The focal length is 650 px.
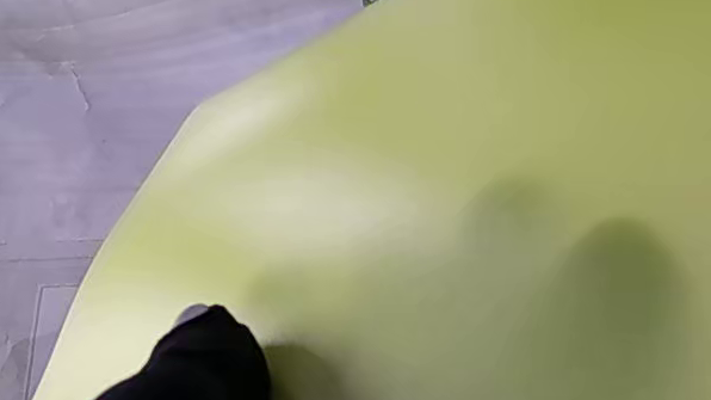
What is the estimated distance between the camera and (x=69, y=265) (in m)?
0.62

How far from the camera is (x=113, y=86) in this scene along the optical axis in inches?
28.67

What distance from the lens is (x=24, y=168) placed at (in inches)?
26.36

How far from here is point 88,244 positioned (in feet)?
2.07

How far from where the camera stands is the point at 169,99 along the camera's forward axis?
717 millimetres

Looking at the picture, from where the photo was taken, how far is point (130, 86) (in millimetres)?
728

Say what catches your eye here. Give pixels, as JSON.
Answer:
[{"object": "folder", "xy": [612, 227]}]

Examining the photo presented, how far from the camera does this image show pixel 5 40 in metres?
0.76

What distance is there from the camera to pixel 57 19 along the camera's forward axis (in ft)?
2.54
